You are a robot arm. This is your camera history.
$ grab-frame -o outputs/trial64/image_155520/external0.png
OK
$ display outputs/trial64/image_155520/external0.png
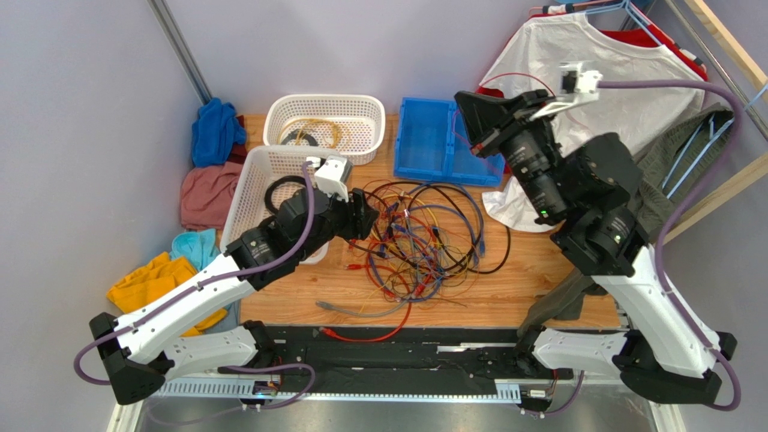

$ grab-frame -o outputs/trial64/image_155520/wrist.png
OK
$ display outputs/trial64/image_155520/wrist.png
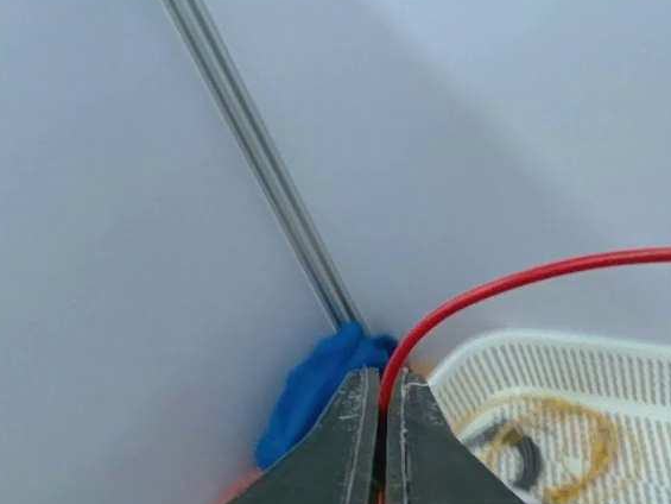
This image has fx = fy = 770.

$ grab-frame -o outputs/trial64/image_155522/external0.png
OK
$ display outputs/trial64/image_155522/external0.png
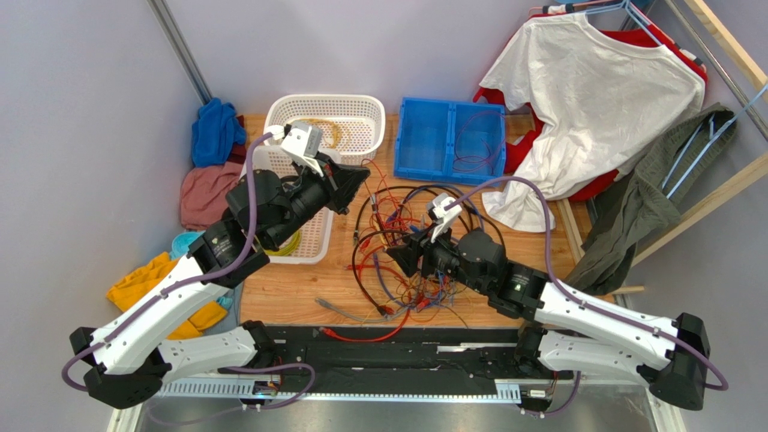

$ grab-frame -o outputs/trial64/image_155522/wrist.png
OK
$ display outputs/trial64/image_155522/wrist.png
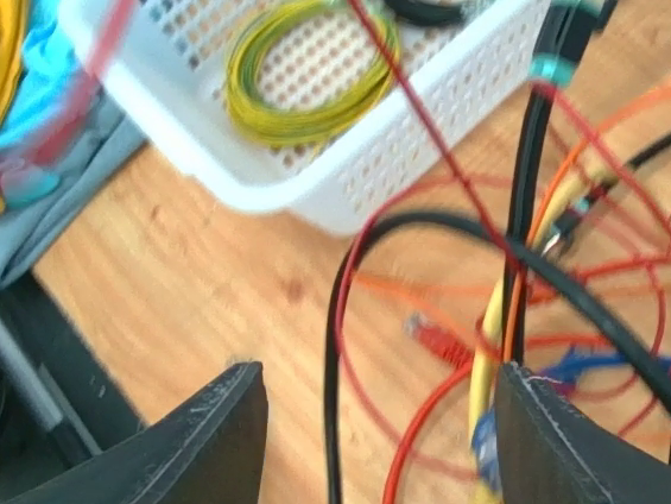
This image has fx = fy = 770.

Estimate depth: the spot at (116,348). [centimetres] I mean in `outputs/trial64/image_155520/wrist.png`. 88.2 cm
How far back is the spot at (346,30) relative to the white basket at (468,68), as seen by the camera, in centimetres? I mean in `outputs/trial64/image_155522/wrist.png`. 14.8 cm
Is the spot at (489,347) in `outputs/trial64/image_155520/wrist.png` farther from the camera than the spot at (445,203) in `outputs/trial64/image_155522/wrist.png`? yes
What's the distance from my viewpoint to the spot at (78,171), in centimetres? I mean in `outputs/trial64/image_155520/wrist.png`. 85.4 cm
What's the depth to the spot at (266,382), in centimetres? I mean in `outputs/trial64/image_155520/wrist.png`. 103.0 cm
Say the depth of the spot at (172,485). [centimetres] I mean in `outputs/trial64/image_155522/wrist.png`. 8.8 cm
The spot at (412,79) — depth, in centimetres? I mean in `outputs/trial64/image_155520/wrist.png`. 79.8 cm
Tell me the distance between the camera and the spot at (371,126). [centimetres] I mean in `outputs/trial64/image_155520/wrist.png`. 87.4 cm
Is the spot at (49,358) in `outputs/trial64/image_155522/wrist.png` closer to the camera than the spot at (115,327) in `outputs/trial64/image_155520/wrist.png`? yes
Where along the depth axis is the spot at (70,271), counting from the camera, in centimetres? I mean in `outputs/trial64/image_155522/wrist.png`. 53.2 cm
